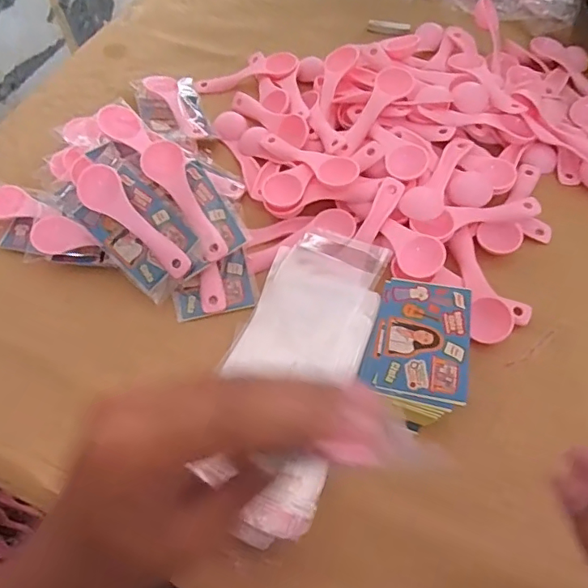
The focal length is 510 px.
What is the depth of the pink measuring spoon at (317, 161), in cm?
46.6
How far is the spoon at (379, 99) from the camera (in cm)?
47.2
